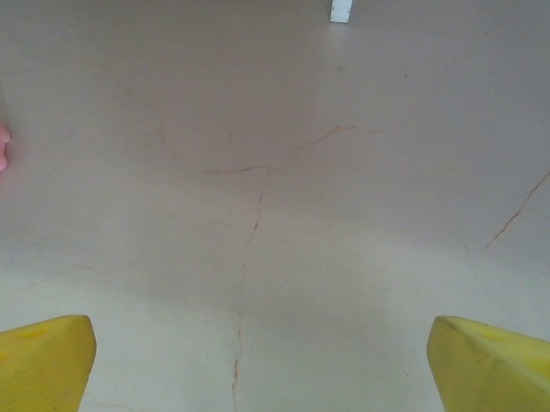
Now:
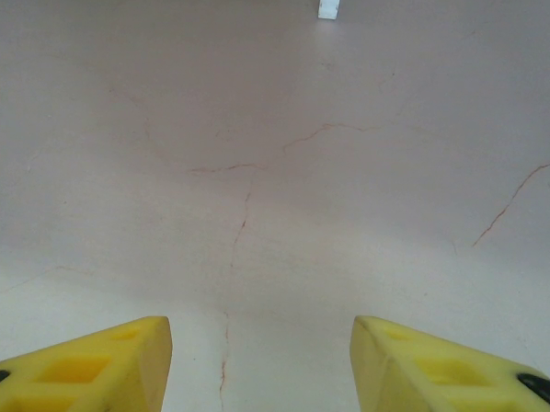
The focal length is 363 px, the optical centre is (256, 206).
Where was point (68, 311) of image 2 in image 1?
[86, 309]
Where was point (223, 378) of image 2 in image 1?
[235, 376]
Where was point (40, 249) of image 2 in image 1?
[59, 249]
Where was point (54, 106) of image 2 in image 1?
[72, 110]
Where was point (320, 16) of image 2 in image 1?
[332, 19]
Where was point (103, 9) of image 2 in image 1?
[119, 15]
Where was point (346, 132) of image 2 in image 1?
[358, 135]
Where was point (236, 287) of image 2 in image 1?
[249, 287]
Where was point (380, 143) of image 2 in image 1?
[392, 146]
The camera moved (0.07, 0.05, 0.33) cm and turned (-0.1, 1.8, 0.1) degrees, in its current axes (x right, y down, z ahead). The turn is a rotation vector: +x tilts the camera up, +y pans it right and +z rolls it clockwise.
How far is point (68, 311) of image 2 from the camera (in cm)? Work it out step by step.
In image 1: (86, 309)
Lens distortion: small
Without the rotation = (86, 309) rotated by (0.1, -1.8, -0.1) degrees = (72, 310)
Disparity in x = 72 - 68 = 4 px, too small to triangulate
Estimated depth: about 18.9 cm
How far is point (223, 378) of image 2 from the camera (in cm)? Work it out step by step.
In image 1: (235, 376)
Lens distortion: small
Without the rotation = (235, 376) rotated by (0.1, -1.8, -0.1) degrees = (224, 376)
Disparity in y = 376 - 378 = -2 px, too small to triangulate
Estimated depth: about 17.7 cm
